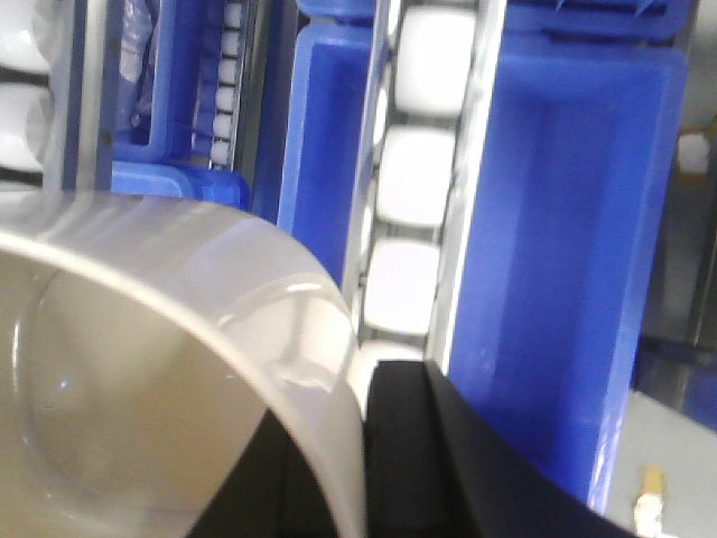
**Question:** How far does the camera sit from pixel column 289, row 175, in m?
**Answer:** 0.514 m from the camera.

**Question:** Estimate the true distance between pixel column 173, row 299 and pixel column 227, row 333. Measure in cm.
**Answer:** approx 0.9 cm

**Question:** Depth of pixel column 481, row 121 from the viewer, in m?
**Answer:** Depth: 0.183 m.

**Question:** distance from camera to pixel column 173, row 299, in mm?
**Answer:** Approximately 75 mm.

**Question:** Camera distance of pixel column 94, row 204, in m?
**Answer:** Depth: 0.109 m.

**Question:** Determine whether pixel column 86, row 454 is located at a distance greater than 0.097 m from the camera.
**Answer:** yes

